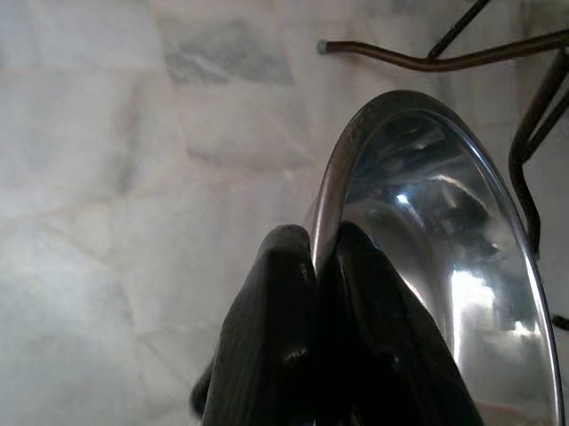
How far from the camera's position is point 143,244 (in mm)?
661

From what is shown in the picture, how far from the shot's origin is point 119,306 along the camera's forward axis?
0.637m

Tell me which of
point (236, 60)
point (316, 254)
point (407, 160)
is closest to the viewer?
point (316, 254)

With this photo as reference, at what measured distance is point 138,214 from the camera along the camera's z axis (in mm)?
669

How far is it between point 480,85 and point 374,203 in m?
0.836

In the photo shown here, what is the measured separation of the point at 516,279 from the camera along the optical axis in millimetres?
189

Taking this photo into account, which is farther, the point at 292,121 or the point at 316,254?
the point at 292,121

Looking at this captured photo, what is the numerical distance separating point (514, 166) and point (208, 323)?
616 mm

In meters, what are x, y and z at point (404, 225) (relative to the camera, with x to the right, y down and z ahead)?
(0.058, 0.007, 0.182)

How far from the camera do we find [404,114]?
129mm

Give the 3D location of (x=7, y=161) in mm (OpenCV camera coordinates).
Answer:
(-509, -92, 651)

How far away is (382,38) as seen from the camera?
844mm

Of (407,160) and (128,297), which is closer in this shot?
(407,160)

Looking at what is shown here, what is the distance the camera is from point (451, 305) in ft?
0.631

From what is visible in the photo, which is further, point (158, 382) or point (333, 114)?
point (333, 114)

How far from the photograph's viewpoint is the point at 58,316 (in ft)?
2.037

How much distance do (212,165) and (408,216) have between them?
0.575 m

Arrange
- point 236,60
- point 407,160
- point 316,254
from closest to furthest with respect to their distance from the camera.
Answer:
1. point 316,254
2. point 407,160
3. point 236,60

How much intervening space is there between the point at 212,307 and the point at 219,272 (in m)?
0.065

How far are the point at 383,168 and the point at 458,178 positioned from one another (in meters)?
0.045

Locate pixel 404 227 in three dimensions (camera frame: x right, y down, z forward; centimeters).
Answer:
(5.8, 0.8, 18.2)

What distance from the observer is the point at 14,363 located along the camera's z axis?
0.601 metres

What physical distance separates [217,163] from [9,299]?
428 millimetres
